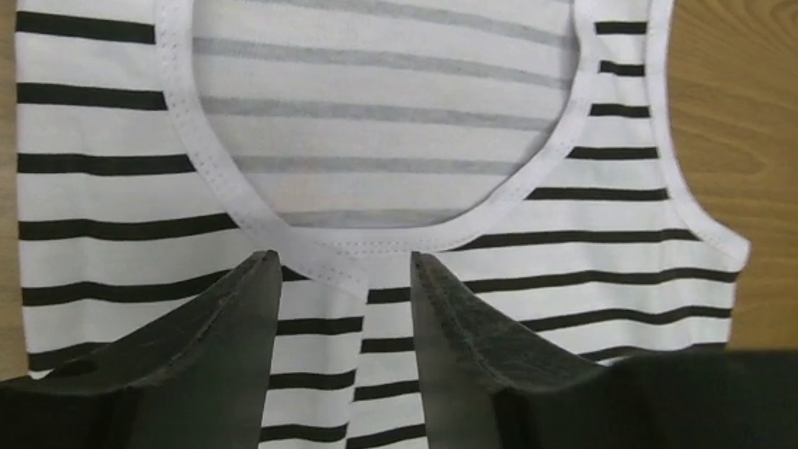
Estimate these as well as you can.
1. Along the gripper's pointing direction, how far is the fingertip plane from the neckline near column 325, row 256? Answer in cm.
2.6 centimeters more.
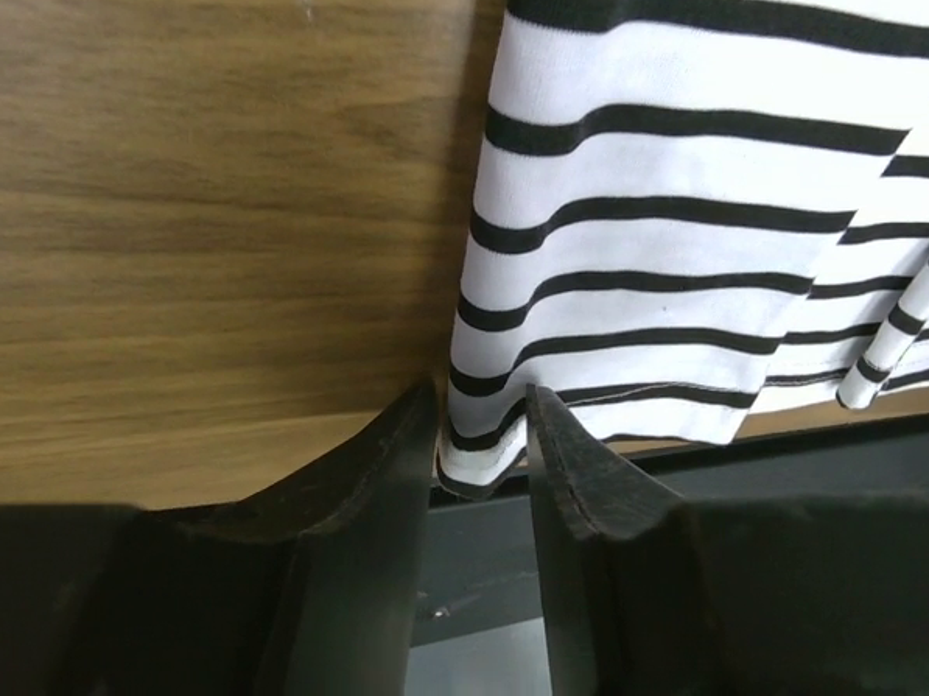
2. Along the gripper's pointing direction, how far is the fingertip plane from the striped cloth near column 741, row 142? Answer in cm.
1.6 centimeters more.
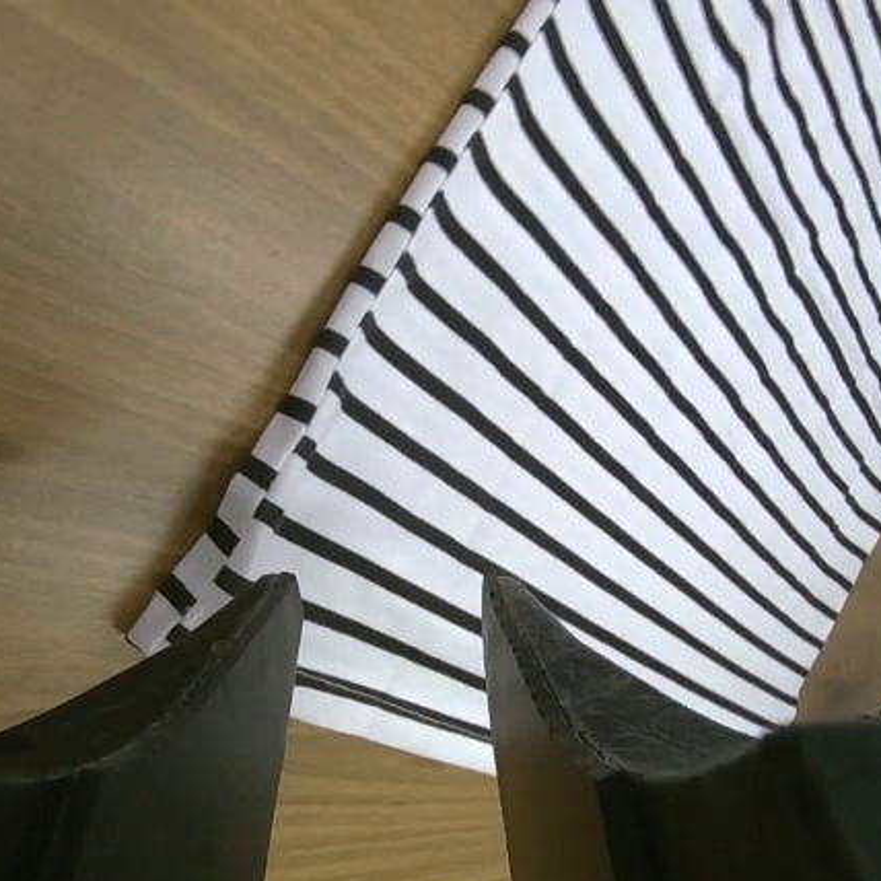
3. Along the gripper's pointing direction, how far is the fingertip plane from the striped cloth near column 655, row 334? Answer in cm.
14.8 centimeters more.
